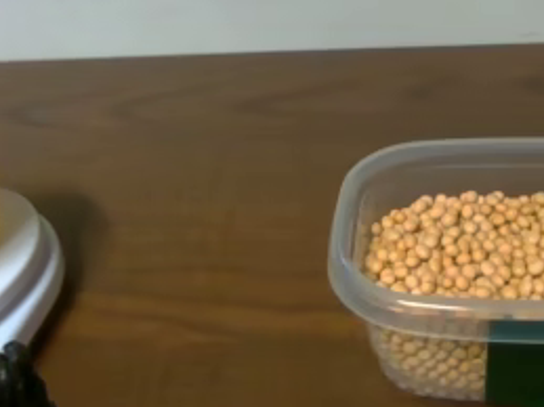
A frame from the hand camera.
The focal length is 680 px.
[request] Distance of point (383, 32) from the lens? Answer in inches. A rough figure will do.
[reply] 23 in.
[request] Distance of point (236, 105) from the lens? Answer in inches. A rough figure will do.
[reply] 22 in.
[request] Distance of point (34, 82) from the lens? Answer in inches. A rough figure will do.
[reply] 25 in.
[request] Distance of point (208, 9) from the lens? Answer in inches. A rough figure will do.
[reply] 24 in.
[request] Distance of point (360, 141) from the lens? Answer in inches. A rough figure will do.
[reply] 19 in.
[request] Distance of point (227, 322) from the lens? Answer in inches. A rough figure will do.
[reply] 14 in.
